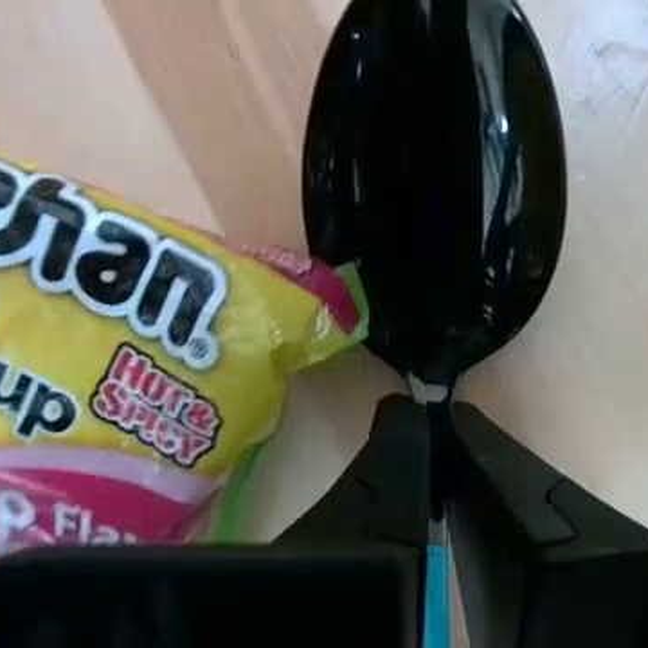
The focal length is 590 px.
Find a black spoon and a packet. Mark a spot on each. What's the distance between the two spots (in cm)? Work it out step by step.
Black spoon: at (432, 146), depth ≈ 9.5 cm
Packet: at (56, 348), depth ≈ 9.3 cm
Offset across the image ≈ 6.8 cm
Depth offset = 9.5 - 9.3 = 0.2 cm
Total distance = √(offset across the image² + depth offset²) = √(6.8² + 0.2²) = 6.8 cm
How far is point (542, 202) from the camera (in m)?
0.10
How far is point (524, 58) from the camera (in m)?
0.09
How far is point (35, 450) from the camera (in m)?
0.09
